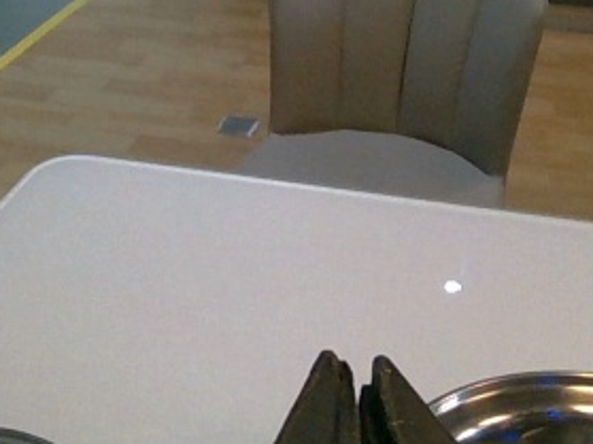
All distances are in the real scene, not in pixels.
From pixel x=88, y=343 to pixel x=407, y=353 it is 0.243m.
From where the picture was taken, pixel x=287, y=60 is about 1.521m away.
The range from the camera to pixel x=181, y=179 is 0.857m.
